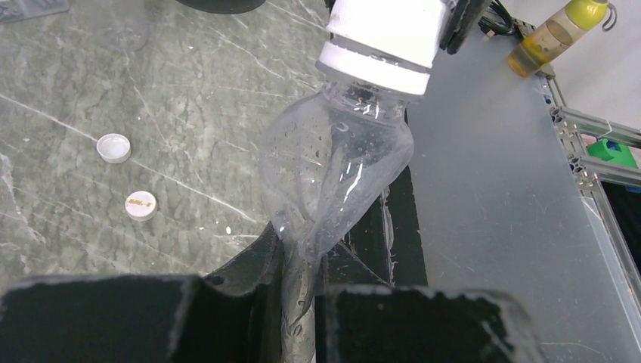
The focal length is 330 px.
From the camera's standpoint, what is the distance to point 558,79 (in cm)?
79.7

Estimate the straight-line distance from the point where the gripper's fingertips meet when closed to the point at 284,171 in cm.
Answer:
5.2

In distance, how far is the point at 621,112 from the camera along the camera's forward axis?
1.375 metres

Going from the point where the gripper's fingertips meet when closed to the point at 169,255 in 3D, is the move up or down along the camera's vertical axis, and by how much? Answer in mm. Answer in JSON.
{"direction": "down", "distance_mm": 58}

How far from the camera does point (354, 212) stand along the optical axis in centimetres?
8.5

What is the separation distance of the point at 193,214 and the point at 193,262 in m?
0.053

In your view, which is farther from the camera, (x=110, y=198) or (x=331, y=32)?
(x=110, y=198)

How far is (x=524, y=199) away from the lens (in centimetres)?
55.7

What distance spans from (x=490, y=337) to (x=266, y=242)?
82mm

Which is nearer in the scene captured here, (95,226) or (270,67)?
(95,226)

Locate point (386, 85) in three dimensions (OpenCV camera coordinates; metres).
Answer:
(0.016, -0.024, 0.080)

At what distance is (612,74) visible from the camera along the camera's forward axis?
4.335ft

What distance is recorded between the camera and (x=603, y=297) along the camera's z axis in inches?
20.79

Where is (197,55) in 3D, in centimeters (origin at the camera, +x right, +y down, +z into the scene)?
(-16.9, -17.8, 45.0)

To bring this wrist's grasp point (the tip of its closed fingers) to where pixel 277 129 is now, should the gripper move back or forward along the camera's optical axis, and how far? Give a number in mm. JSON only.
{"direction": "back", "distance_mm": 41}

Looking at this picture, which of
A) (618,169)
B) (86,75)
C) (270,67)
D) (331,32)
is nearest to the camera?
(331,32)

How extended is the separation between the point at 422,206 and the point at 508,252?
157 millimetres

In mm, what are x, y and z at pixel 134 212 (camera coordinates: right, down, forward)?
(-189, 30, 331)

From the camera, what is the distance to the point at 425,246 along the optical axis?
17.51 inches

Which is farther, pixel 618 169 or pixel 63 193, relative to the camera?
pixel 618 169

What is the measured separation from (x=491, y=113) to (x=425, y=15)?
639mm

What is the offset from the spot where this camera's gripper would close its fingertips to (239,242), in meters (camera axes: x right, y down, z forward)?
(-0.084, 0.049, 0.217)

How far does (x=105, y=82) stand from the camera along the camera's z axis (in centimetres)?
38.9

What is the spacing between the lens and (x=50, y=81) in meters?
0.367

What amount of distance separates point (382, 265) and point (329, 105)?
0.355m

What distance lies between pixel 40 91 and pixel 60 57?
5.3cm

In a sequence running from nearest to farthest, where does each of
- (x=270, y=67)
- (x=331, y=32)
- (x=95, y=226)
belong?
(x=331, y=32) → (x=95, y=226) → (x=270, y=67)
